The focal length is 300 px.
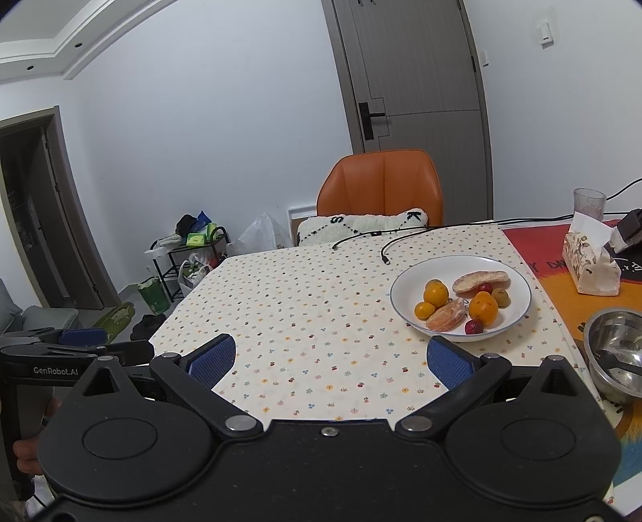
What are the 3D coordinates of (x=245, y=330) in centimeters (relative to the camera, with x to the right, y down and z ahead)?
(-14.2, 11.0, 48.1)

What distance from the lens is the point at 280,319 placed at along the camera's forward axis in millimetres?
492

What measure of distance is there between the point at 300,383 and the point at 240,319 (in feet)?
0.679

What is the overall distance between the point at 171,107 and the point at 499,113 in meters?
2.189

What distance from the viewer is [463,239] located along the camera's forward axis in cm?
62.1

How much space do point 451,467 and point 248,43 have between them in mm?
2167

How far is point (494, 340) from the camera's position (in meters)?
0.343

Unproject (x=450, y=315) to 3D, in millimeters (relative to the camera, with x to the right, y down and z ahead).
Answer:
(159, 67, 374)

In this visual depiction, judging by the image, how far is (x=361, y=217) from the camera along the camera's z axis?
3.404 feet

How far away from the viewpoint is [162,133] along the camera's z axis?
6.044 ft

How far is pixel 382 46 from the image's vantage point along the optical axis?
1.446m

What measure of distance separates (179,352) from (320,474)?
49.4cm

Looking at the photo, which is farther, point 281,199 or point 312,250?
point 281,199

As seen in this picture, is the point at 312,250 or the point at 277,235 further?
the point at 277,235

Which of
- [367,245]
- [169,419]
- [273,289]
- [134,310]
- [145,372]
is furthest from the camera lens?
[134,310]

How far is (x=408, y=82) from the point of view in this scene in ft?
5.039

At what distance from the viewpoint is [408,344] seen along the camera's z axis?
1.246 feet

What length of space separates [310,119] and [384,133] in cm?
47.1

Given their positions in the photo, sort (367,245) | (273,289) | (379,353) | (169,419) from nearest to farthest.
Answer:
(169,419)
(379,353)
(273,289)
(367,245)

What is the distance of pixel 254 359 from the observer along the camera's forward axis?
41.1 cm

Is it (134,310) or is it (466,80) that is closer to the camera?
(466,80)

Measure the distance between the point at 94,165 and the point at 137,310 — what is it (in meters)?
1.415

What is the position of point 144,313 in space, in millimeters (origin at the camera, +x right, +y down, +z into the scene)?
(-1573, 409, 2164)
